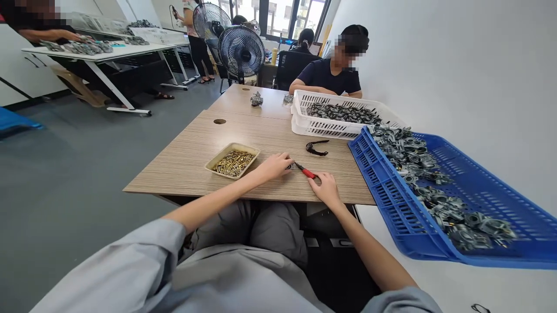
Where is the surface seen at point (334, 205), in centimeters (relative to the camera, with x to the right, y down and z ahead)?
(15.6, 19.6, 40.8)

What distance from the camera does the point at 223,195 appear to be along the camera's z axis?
23.1 centimetres

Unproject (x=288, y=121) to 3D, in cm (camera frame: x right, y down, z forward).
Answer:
(5.2, -36.1, 108.9)

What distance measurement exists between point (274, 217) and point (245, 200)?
16.4 centimetres

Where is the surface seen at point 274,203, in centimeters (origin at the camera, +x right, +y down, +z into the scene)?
(-3.2, 29.3, 64.2)

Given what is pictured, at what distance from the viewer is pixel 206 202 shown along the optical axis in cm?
21.3

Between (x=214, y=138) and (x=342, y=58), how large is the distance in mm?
1379

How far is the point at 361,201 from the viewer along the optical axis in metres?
0.500

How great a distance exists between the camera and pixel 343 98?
1.146 meters

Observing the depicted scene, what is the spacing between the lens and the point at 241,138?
1184 mm

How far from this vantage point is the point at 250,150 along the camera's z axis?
559 millimetres

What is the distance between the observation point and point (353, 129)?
0.723 meters

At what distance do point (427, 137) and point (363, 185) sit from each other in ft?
2.141

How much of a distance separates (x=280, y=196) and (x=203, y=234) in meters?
0.329

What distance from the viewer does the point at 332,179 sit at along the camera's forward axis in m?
0.463

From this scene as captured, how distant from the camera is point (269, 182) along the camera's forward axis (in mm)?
501
